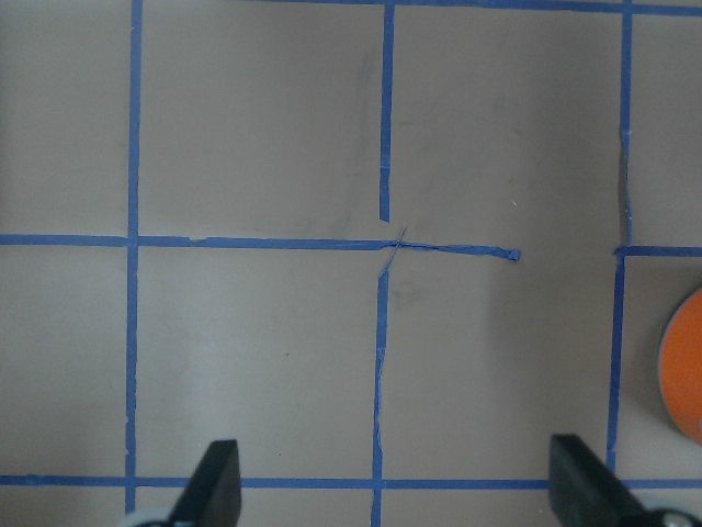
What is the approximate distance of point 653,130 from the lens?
51.0 cm

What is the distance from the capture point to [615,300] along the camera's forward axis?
1.693 feet

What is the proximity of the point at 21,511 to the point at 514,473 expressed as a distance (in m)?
0.499

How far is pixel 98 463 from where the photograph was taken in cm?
50.7

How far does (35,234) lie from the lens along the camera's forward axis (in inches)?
19.43

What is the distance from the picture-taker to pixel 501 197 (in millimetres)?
508

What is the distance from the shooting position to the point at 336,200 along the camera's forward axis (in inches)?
19.81

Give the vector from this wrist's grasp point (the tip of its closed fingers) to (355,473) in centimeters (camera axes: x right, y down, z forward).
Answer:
(-0.9, 15.4, 35.4)

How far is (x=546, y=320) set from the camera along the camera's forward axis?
1.688ft

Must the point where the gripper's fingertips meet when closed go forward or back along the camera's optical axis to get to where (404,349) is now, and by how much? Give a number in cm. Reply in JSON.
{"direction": "forward", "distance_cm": 35.1}

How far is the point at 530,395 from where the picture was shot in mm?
517

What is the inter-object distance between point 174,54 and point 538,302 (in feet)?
1.417

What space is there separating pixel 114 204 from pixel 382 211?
0.855 ft

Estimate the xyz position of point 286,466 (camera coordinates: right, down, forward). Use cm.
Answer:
(-6.7, 20.3, 51.2)

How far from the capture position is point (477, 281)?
511mm

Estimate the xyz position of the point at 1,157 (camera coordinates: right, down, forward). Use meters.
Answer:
(-0.339, -0.102, 0.488)

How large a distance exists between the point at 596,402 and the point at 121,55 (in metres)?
0.583

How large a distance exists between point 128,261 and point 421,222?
290mm

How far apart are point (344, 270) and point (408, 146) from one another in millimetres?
138

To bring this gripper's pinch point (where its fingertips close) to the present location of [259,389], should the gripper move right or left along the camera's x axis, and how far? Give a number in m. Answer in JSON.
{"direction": "left", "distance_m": 0.105}

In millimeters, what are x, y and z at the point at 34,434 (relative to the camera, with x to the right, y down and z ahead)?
(-316, 169, 504)

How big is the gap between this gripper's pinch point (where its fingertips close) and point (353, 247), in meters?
0.354
